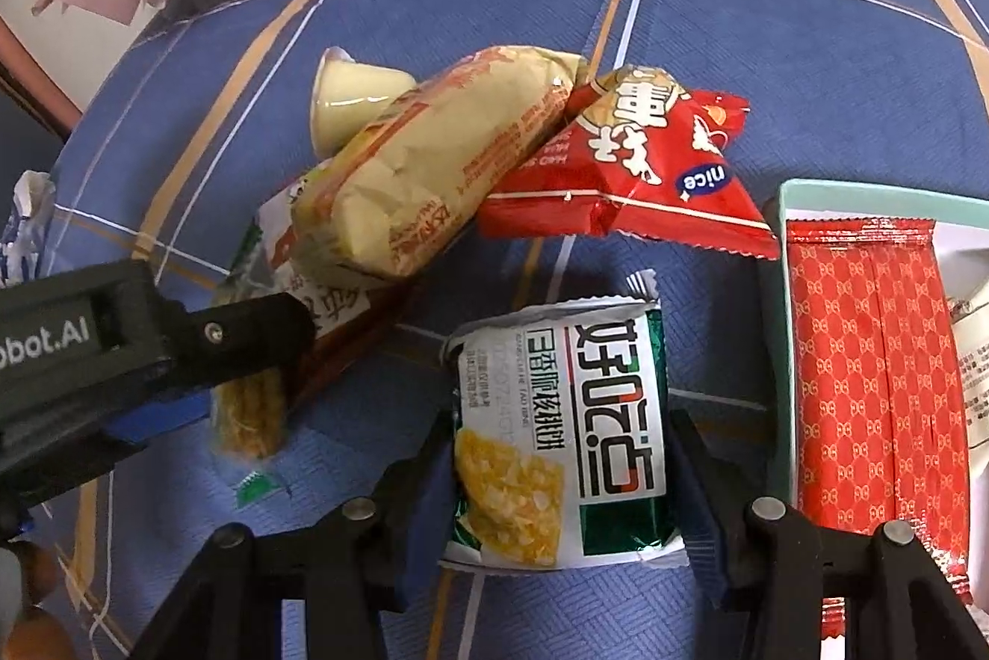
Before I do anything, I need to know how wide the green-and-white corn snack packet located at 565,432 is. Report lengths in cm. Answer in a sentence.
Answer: For the green-and-white corn snack packet located at 565,432, the width is 4.8 centimeters.
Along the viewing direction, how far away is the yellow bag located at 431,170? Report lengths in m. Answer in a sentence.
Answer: The camera sees the yellow bag located at 431,170 at a depth of 0.095 meters.
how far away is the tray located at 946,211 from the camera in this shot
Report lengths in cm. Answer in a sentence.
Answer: The range from the camera to the tray located at 946,211 is 10.6 centimeters.
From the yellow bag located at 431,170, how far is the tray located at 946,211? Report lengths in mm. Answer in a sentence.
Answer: A string stretched from the yellow bag located at 431,170 to the tray located at 946,211 would measure 153 millimeters.
